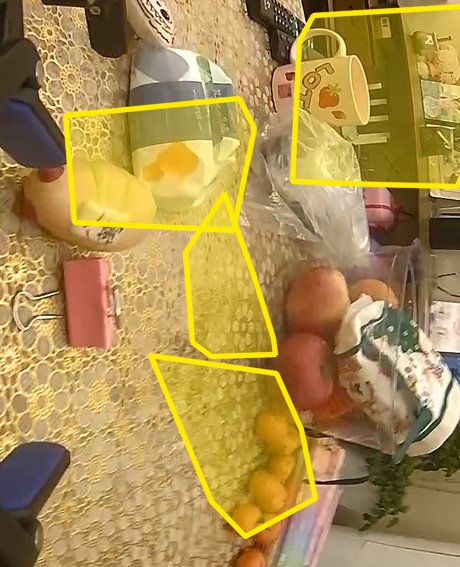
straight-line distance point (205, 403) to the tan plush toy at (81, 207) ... 22.8 centimetres
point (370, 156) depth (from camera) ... 181.7 centimetres
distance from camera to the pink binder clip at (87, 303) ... 25.3 centimetres
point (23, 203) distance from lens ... 23.4 centimetres
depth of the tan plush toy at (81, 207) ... 21.9 centimetres
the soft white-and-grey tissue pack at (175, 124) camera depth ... 29.1 centimetres
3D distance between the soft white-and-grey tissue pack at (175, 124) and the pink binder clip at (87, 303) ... 12.8 centimetres
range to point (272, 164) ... 44.3 centimetres
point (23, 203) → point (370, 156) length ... 179.0 centimetres
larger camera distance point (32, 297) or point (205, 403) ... Point (205, 403)
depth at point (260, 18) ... 46.2 centimetres
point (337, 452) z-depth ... 56.3 centimetres
